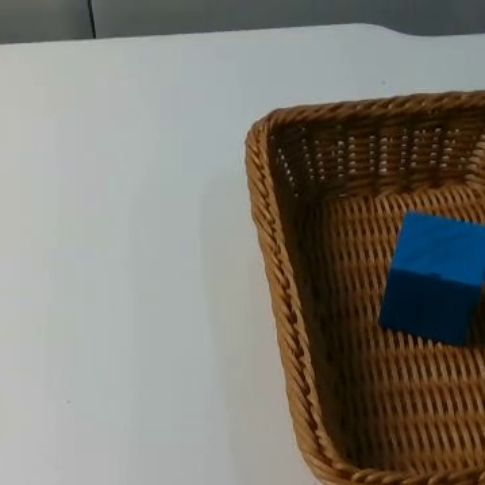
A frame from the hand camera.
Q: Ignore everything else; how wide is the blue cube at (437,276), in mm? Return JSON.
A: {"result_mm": 48}
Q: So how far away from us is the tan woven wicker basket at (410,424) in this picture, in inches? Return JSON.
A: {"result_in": 18.2}
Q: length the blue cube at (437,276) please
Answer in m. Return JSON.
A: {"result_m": 0.071}
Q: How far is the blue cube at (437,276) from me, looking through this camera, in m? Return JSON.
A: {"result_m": 0.461}
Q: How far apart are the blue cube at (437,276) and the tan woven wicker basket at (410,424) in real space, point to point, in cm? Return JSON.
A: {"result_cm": 8.4}
